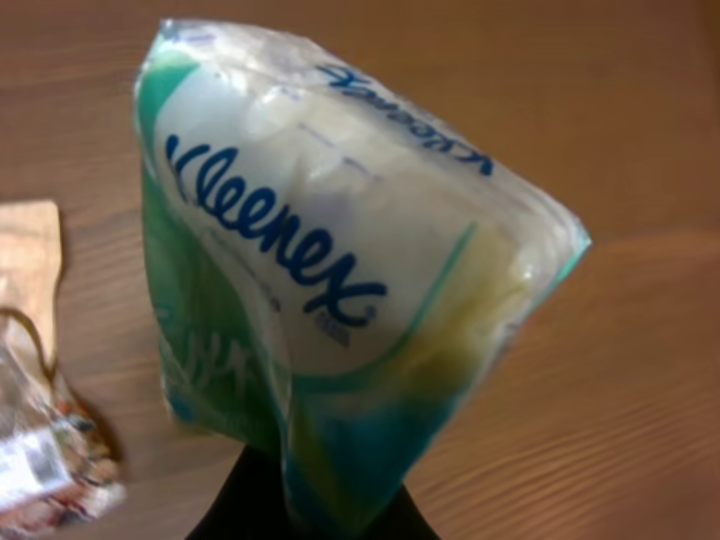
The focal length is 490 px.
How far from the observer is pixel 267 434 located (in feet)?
0.227

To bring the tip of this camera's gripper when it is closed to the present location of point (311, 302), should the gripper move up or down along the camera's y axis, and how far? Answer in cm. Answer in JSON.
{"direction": "up", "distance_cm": 3.1}

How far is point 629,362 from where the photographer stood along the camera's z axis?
0.462 m

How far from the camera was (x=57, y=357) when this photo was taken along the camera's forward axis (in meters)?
0.328

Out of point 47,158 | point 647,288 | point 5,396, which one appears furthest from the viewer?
point 647,288

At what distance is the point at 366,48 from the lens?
446 mm

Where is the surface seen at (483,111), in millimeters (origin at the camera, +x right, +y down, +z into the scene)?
(115, -149, 465)

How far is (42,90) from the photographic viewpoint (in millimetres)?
343

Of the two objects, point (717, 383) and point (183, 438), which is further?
point (717, 383)

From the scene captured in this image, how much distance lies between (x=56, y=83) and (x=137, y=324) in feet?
0.632

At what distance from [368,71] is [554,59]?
187 mm

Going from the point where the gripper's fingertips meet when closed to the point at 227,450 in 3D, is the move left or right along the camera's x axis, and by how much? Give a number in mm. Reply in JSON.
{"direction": "left", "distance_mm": 95}

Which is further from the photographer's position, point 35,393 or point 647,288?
point 647,288

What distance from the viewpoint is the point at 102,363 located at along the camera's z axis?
339 millimetres

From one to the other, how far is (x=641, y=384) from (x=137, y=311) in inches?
17.50

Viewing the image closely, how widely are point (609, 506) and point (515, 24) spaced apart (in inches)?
17.71

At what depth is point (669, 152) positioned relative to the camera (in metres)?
0.509

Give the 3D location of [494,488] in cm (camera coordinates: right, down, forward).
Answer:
(10.6, 17.4, 39.6)

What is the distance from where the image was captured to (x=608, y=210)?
47.5 centimetres

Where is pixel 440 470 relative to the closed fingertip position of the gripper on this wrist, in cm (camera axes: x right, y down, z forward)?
(6.9, 12.1, 28.9)

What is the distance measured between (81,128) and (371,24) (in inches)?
10.64

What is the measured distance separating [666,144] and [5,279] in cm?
60.1

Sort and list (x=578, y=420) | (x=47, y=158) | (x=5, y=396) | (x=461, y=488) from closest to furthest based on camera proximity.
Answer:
(x=5, y=396), (x=47, y=158), (x=461, y=488), (x=578, y=420)

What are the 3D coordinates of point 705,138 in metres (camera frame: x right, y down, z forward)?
(0.358, -0.136, 0.530)

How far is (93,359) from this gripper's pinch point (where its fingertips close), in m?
0.306

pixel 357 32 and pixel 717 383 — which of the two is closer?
pixel 357 32

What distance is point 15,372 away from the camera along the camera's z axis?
0.318 metres
